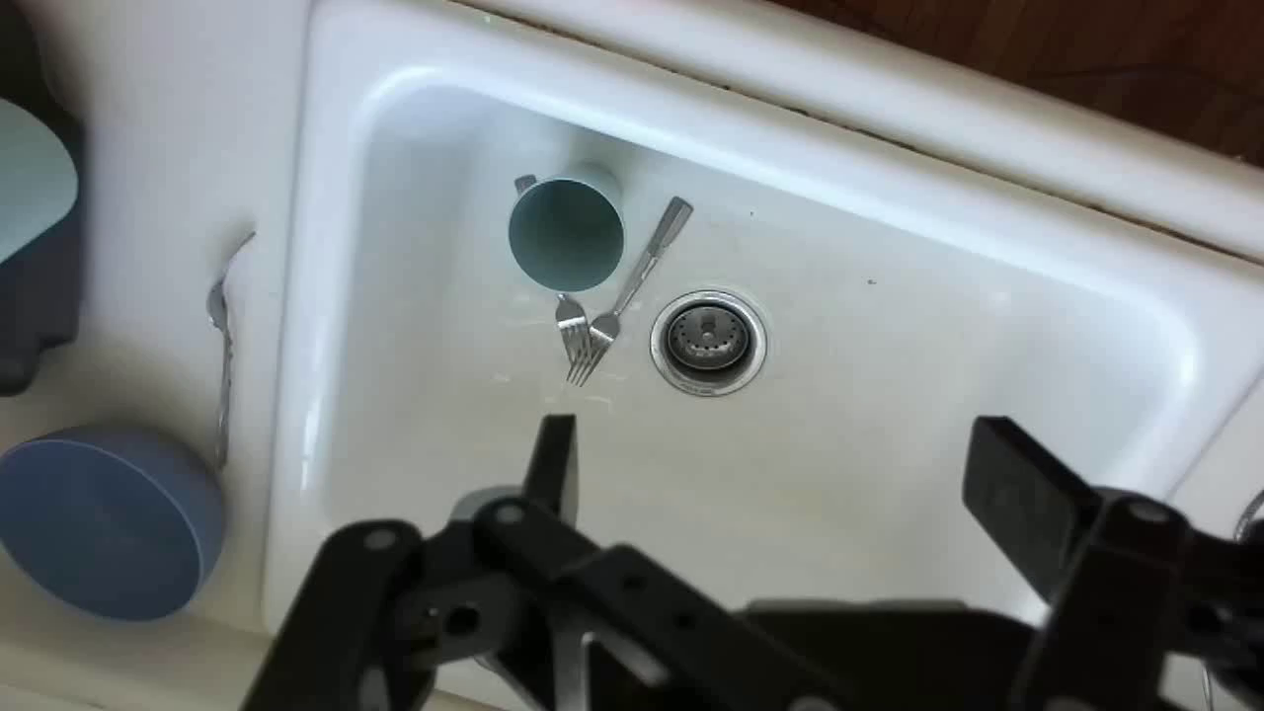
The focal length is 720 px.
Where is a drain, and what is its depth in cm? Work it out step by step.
Pixel: (707, 342)
Opposite edges: (651, 343), (764, 343)
Size in pixels = 764 - 651 = 113 px
Real size ≈ 8.6 cm
Depth = focal length × real size / size in pixels = 720 × 8.6 / 113 = 54.8 cm
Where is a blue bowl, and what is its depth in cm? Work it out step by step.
Pixel: (110, 524)
Opposite edges: (113, 424), (113, 618)
Size in pixels = 618 - 424 = 194 px
Real size ≈ 16.5 cm
Depth = focal length × real size / size in pixels = 720 × 16.5 / 194 = 61.2 cm
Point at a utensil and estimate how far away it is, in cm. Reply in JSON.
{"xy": [225, 347], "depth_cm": 54.6}
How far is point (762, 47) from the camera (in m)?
0.424
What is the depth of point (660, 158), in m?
0.499
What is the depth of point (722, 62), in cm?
43.0
